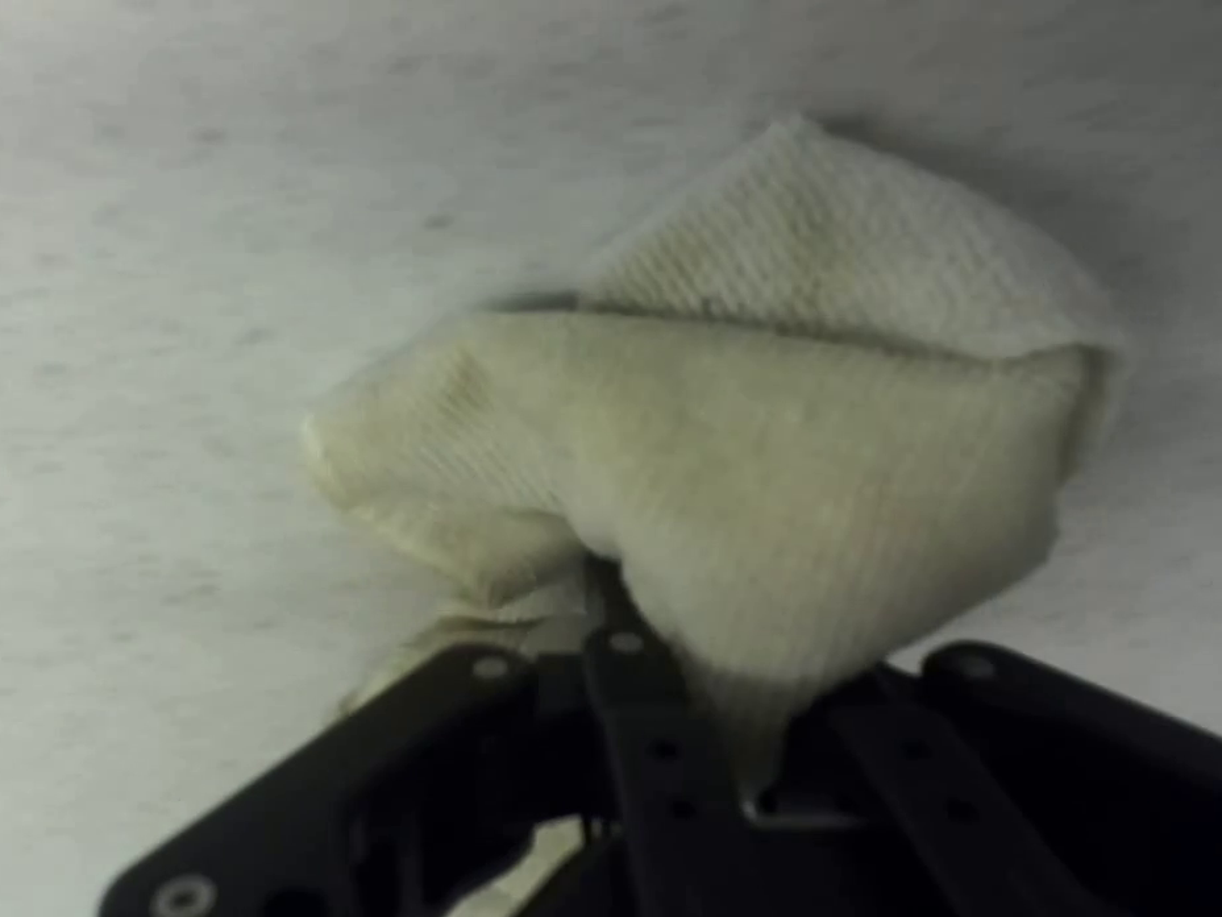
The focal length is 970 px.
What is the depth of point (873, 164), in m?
0.135
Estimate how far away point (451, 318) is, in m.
0.152
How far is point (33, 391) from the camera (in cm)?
16.0
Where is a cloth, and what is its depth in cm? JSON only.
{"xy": [794, 423], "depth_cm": 13.3}
